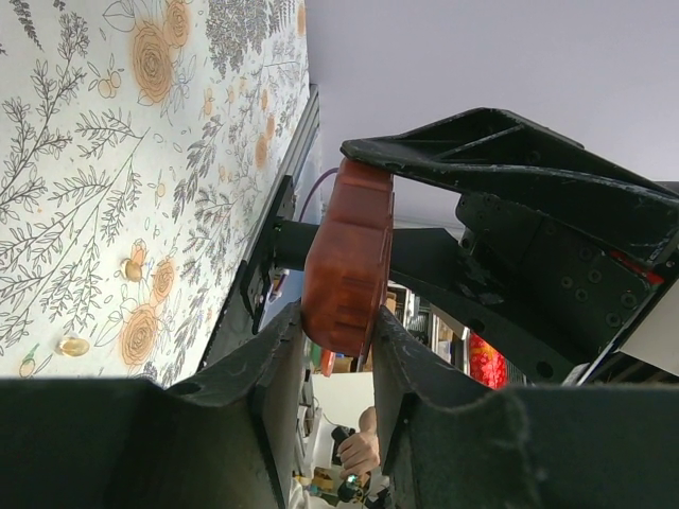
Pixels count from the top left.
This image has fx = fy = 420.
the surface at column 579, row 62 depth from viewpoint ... 0.603 meters
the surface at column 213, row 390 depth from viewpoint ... 0.071 meters
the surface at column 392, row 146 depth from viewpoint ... 0.176 meters
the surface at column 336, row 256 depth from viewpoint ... 0.120 meters
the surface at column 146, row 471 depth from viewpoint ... 0.035 meters
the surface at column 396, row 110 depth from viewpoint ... 0.714 meters
